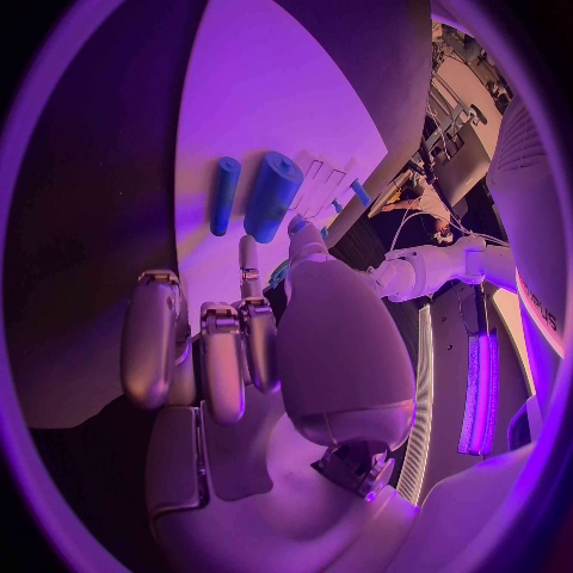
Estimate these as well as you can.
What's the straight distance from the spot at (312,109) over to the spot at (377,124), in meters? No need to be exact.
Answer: About 0.15 metres
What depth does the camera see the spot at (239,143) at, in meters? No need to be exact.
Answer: About 0.09 metres
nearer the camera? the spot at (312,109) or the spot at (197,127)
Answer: The spot at (197,127)
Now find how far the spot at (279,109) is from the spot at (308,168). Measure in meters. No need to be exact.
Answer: About 0.06 metres
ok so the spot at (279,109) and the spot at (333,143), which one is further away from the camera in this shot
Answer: The spot at (333,143)
